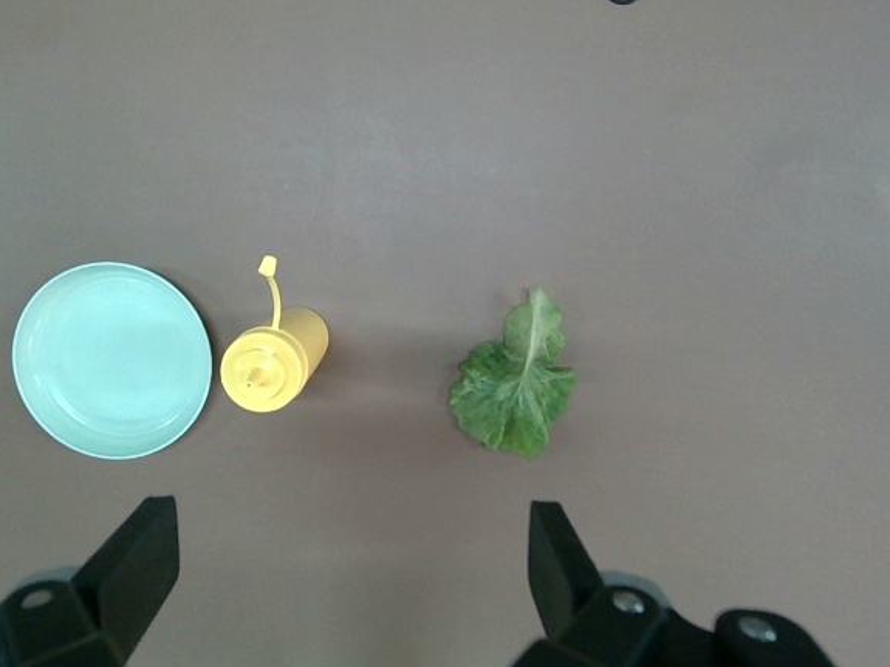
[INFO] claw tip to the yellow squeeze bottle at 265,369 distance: 287 millimeters.
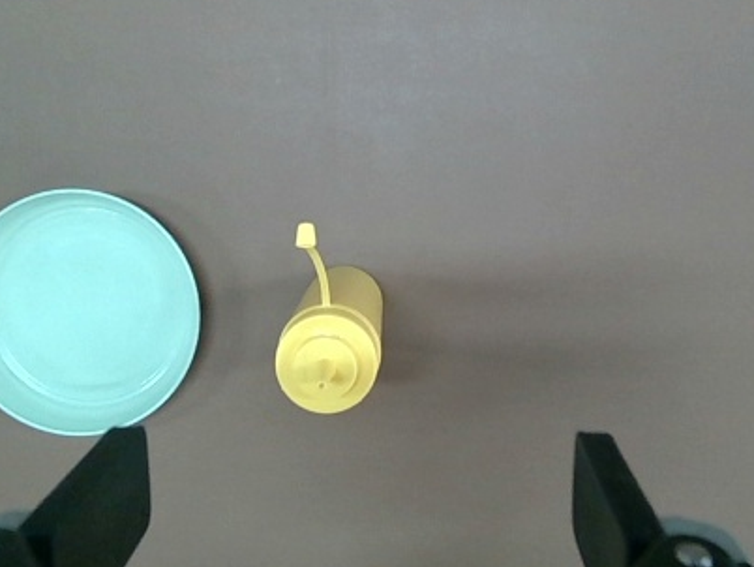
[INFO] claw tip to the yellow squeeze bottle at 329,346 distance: 266 millimeters.
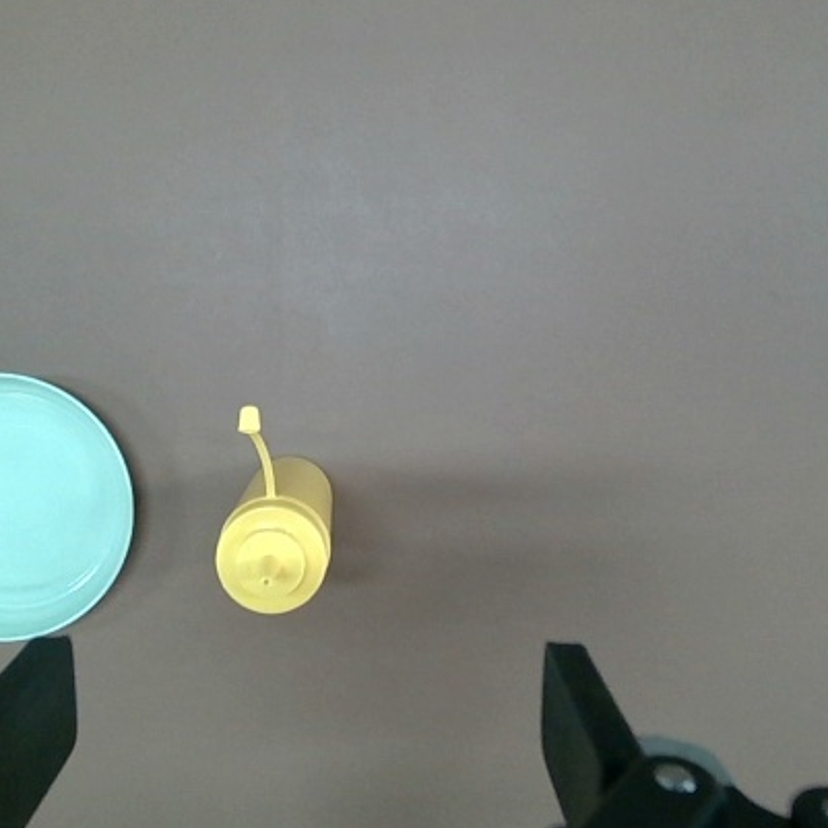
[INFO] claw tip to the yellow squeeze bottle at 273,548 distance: 273 millimeters.
